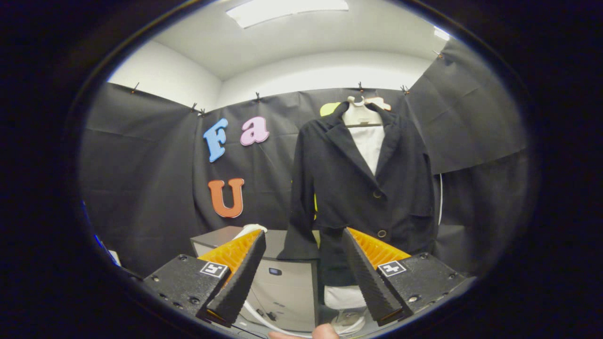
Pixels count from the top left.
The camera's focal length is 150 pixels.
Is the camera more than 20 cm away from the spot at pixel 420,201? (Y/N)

Y

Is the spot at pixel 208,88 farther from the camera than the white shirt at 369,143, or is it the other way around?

The spot at pixel 208,88 is deeper.

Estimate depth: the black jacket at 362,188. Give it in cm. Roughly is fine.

That's 37 cm.

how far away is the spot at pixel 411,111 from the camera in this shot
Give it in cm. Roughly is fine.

It's 86 cm away.

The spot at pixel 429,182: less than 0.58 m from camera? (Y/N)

Y

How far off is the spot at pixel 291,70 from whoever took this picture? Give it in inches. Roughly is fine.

45 in or so.

